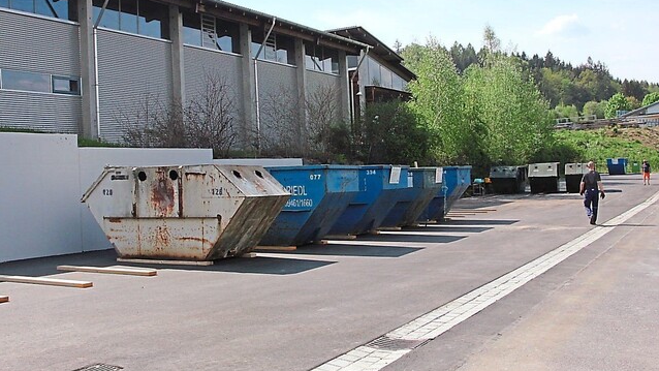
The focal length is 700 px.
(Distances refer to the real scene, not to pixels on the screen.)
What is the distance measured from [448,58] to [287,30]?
16.9 metres

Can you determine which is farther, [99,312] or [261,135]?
[261,135]

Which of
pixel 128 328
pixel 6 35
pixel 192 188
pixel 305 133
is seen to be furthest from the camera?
pixel 305 133

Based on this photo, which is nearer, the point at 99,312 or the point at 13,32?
the point at 99,312

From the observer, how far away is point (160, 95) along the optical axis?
93.2ft

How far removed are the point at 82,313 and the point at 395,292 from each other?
13.3 ft

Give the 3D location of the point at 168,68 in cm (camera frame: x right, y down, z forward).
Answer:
(-671, -488, 2906)

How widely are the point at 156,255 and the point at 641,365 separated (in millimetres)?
9676

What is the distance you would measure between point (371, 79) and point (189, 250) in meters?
35.6

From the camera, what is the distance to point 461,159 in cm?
4647

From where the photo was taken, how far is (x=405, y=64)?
59455 millimetres

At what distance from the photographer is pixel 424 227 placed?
842 inches

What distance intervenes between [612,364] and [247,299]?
15.8 feet

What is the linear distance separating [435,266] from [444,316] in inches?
176

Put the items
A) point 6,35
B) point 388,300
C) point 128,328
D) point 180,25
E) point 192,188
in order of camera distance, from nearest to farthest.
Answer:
point 128,328 < point 388,300 < point 192,188 < point 6,35 < point 180,25

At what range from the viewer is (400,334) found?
23.3 ft

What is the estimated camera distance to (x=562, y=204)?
30.4 metres

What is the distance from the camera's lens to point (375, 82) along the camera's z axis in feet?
157

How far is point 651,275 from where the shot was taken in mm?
10536

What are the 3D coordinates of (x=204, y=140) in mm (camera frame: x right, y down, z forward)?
(-4530, -1641, 25194)

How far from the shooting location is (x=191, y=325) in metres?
7.69

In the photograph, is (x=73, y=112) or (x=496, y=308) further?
(x=73, y=112)

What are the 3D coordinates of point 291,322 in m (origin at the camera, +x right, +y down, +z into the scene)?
(-0.41, 1.49, 7.67)
